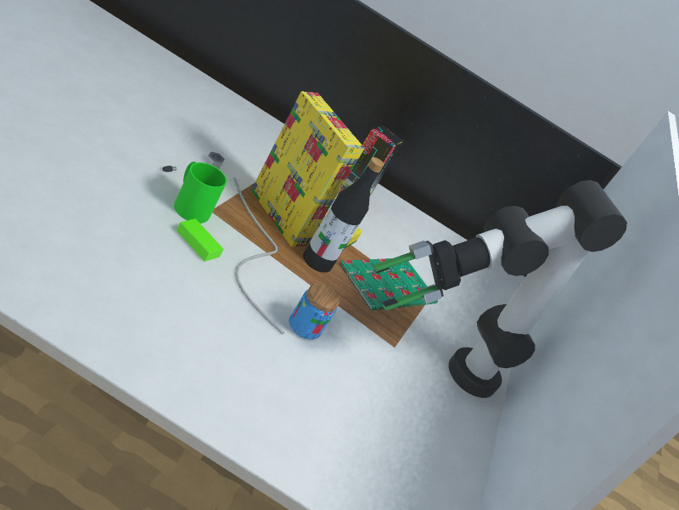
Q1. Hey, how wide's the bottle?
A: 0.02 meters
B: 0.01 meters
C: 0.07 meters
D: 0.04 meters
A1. C

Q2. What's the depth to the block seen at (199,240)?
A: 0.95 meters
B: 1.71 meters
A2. B

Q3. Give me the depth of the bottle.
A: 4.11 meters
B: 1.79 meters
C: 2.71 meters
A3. B

